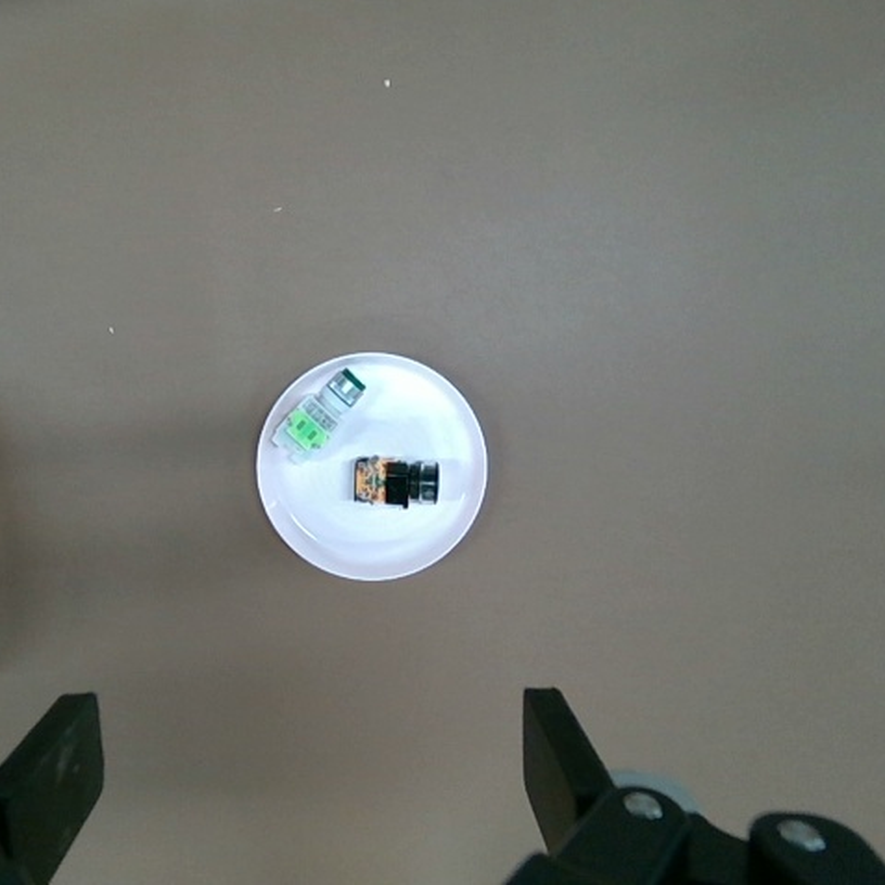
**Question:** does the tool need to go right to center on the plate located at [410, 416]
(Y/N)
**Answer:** Y

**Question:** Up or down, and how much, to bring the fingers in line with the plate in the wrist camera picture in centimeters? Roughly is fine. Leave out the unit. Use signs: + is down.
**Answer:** -3

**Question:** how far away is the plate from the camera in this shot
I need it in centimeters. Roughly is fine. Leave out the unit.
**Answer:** 58

